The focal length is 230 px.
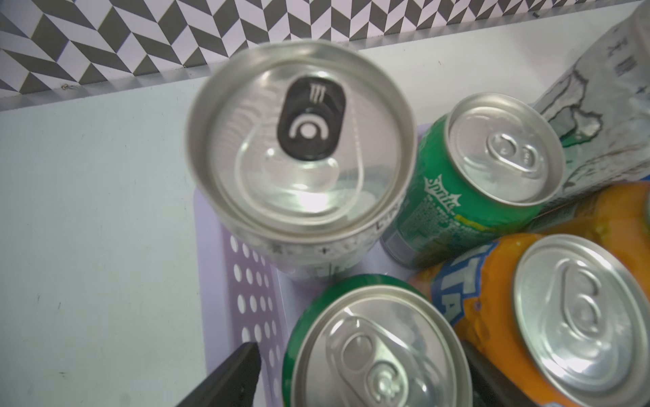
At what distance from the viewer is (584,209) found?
118 millimetres

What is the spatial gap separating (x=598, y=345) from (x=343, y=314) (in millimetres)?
85

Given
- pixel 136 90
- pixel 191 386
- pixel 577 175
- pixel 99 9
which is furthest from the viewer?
pixel 136 90

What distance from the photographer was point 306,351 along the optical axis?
78mm

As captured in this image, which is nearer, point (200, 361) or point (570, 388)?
point (570, 388)

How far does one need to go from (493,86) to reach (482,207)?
0.923 feet

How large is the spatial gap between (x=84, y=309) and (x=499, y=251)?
0.880ft

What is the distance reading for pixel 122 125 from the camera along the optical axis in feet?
0.721

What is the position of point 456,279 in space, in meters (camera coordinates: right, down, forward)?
(0.052, 0.027, 0.107)

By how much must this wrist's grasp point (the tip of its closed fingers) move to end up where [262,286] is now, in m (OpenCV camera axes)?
(-0.052, -0.008, 0.052)

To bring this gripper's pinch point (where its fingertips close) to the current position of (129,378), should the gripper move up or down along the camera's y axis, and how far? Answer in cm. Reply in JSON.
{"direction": "down", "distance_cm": 5.2}

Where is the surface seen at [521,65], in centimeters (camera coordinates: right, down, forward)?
(24.0, -19.4, 30.9)

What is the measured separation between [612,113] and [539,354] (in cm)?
9.4

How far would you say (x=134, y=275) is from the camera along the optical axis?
177mm

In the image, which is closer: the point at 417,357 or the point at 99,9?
the point at 417,357

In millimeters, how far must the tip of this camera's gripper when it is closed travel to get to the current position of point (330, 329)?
21

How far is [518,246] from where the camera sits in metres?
0.094

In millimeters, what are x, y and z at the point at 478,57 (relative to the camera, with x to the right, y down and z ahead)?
(182, -203, 307)

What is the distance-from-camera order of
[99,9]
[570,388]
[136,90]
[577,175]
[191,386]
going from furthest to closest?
1. [136,90]
2. [99,9]
3. [191,386]
4. [577,175]
5. [570,388]

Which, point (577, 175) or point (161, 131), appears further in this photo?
point (161, 131)

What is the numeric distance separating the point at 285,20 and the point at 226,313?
0.926ft

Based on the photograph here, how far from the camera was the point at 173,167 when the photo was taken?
0.210 meters

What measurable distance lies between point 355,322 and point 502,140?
9.4cm

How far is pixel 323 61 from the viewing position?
0.232 ft

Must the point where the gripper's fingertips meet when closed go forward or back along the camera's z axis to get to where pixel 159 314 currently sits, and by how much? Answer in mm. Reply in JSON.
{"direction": "forward", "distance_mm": 75}

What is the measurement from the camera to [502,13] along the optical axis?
323 millimetres

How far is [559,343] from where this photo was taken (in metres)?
0.074
